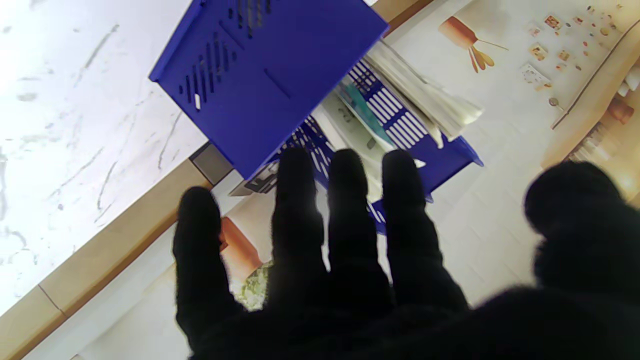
<question>Can you tell me which is farther away, the surface at column 467, row 190 or the surface at column 25, row 34?</question>
<answer>surface at column 467, row 190</answer>
<question>In three-dimensional space, how far apart are the surface at column 302, row 61 and the surface at column 467, row 190 in inches? Number only.</question>
<answer>22.7</answer>
<question>What's the z-distance of the surface at column 482, row 24 from the camera in inches? Number only.</question>
<answer>25.3</answer>
